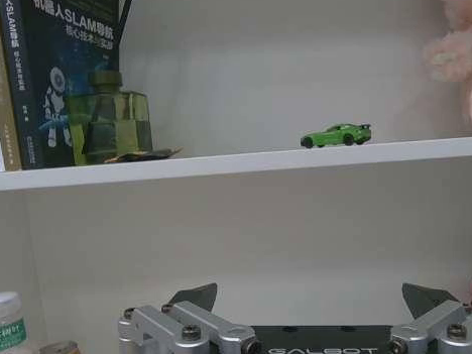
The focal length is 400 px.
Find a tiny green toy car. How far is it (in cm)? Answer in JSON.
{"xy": [347, 134], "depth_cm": 43.4}
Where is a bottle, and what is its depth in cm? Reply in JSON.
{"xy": [110, 126], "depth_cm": 50.7}
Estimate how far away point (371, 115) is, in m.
0.620
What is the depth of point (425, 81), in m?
0.612
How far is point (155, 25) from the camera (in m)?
0.612
